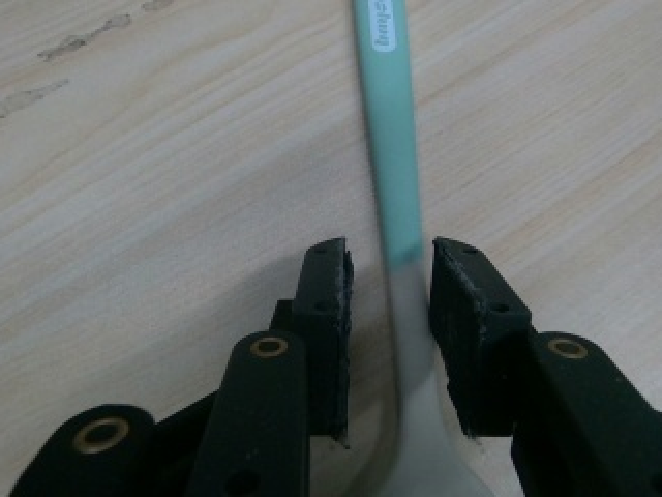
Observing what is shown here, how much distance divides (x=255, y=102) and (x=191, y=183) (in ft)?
0.100

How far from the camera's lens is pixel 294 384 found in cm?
6.4

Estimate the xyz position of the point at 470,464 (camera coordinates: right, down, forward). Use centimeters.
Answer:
(2.8, 4.3, 8.9)

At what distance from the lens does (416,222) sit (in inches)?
4.67

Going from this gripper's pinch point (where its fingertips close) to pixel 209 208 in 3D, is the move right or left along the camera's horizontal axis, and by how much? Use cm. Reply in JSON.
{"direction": "left", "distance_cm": 4.8}

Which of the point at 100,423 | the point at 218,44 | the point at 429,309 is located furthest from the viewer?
the point at 218,44

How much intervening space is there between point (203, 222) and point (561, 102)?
0.360 ft

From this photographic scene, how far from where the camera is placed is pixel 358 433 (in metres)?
0.106

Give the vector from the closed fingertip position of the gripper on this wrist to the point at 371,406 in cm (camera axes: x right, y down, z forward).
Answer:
(-0.5, 3.0, -0.7)

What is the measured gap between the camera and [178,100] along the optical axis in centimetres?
13.3

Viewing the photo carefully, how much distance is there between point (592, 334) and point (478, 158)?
0.056m

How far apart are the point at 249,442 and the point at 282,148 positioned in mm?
90

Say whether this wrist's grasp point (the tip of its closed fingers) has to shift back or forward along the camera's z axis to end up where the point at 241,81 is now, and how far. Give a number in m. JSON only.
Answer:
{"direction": "forward", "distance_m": 0.022}

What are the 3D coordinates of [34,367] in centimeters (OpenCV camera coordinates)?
(-7.2, 2.9, 11.2)

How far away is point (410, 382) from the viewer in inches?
3.91

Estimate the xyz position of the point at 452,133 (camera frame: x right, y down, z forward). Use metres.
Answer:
(0.035, -0.033, 0.128)

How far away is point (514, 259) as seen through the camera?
11.7 cm

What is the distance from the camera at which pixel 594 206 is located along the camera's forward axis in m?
0.121

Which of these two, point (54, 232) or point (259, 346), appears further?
point (54, 232)

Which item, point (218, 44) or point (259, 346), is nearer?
point (259, 346)

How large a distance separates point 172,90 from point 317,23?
0.049 m

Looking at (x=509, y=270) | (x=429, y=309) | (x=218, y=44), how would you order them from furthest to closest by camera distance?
(x=218, y=44) > (x=509, y=270) > (x=429, y=309)

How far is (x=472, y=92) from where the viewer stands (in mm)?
132

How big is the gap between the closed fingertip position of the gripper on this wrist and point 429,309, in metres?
0.019

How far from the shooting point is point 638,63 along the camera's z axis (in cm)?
13.4

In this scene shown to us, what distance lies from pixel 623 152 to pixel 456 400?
3.71 inches
